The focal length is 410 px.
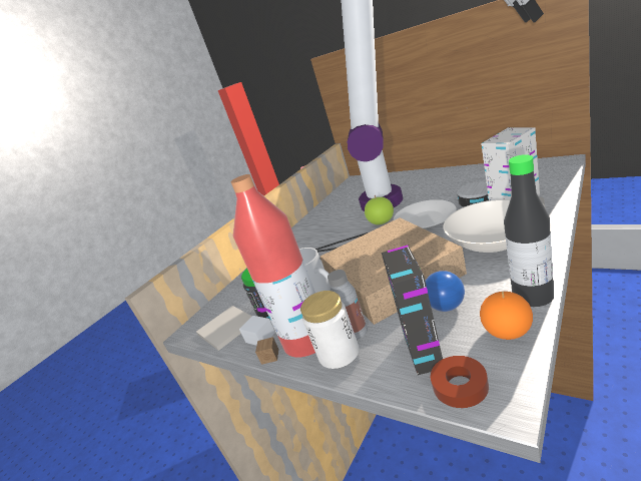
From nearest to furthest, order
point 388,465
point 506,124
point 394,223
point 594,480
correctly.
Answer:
point 394,223 < point 506,124 < point 594,480 < point 388,465

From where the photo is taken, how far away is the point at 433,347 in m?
0.556

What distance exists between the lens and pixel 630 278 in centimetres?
186.9

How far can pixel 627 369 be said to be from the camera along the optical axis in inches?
58.39

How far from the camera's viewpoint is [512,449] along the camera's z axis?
1.531 feet

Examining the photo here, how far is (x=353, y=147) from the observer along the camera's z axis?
1.031 m

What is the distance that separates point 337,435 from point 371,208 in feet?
2.814

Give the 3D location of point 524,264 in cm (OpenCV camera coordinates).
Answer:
(29.9, 3.5, 59.7)

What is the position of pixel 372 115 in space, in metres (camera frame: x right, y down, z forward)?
(0.128, -0.310, 1.010)

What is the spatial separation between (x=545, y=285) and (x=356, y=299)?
28.5cm

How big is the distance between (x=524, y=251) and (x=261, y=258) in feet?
1.251

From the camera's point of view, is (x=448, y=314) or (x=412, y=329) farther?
(x=448, y=314)

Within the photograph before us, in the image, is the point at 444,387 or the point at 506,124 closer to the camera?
the point at 444,387

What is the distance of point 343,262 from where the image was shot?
2.638 ft

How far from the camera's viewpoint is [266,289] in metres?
0.629

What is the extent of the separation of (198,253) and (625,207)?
2.507 metres

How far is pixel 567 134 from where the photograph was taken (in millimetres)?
1033
